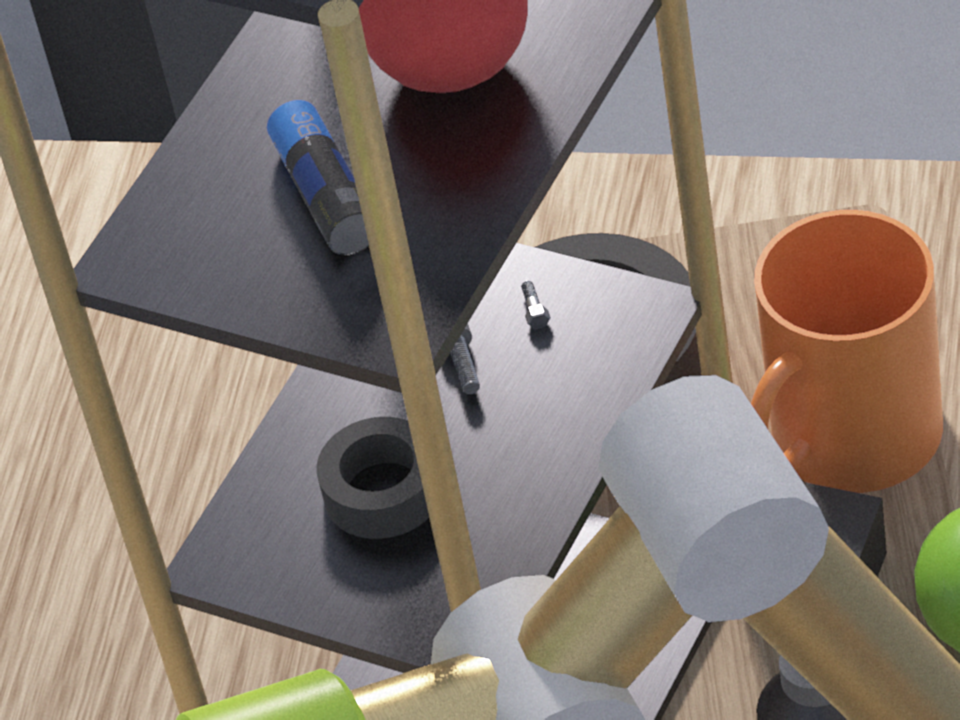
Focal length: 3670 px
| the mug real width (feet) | 0.3 |
